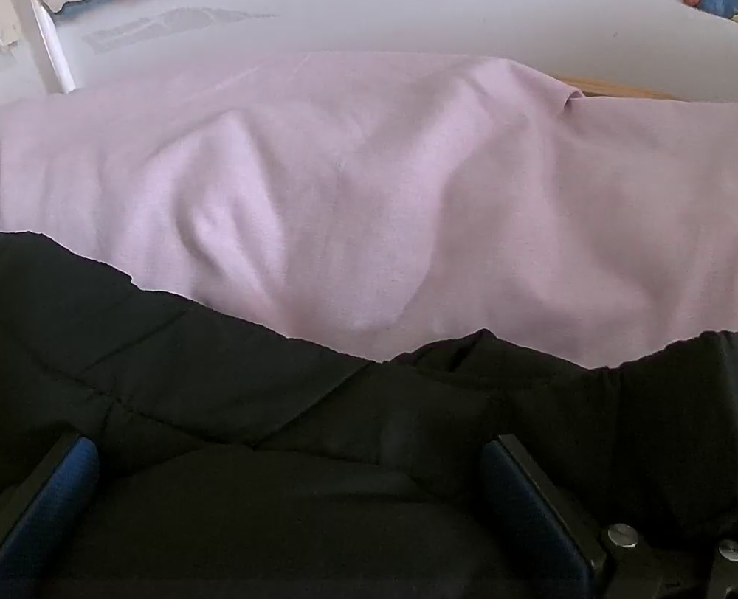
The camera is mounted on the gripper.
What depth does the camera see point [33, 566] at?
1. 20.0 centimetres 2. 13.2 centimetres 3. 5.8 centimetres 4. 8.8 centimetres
3

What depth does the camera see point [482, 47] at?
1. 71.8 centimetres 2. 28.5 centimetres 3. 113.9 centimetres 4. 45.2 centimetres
2

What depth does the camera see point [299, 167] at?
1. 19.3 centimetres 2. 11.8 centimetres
1

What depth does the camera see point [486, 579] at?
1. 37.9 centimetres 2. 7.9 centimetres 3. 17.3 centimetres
2

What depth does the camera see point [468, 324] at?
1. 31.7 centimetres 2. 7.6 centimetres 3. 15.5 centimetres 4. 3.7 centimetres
3

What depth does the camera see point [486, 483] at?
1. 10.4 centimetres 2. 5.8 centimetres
1

